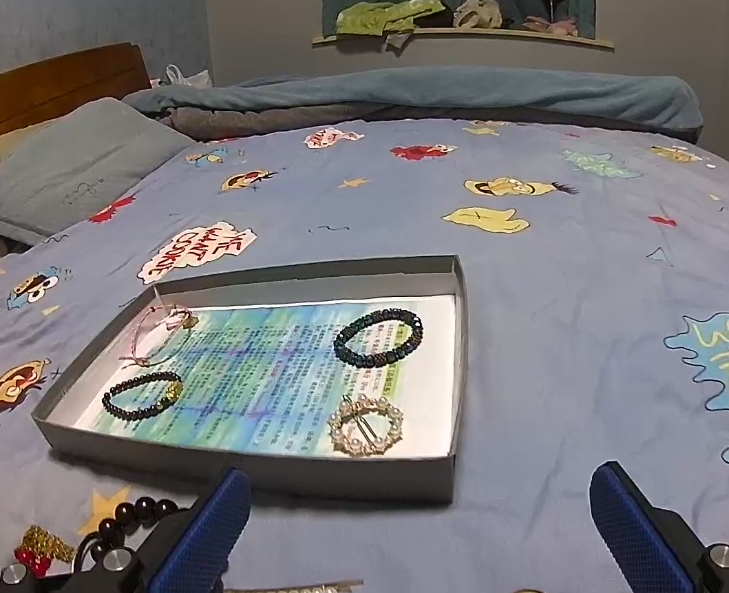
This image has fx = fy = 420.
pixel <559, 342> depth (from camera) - 26.5 cm
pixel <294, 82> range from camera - 122.3 cm
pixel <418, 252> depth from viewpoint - 41.6 cm
